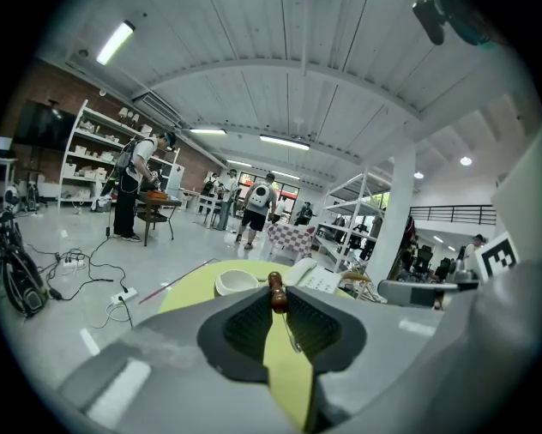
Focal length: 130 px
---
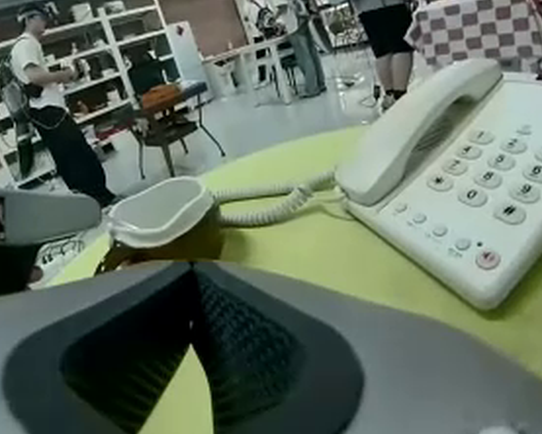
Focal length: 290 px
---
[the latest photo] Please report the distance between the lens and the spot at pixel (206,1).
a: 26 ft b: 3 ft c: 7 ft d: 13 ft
d
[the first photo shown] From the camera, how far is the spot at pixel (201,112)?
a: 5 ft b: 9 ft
b
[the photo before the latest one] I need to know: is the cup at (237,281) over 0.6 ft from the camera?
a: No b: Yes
b
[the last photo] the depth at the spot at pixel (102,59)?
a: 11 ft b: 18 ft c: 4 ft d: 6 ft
a
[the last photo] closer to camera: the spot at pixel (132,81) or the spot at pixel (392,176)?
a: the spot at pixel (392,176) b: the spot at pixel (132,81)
a
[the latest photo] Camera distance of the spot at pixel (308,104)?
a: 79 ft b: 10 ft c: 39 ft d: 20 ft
b
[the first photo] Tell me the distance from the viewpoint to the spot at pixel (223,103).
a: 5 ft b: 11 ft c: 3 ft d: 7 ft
d
